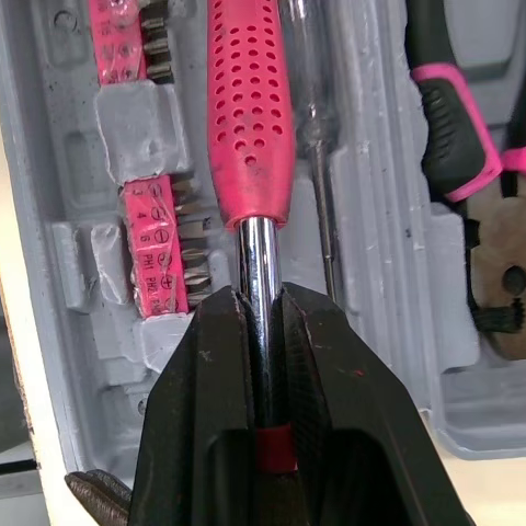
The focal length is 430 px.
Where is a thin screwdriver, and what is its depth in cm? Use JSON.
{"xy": [304, 16], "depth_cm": 13.8}
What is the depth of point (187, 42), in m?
0.144
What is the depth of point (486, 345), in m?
0.147
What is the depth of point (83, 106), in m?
0.150
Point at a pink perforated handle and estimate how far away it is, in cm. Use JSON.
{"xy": [250, 121], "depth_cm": 10.3}
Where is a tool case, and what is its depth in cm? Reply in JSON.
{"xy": [80, 137], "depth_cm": 15.1}
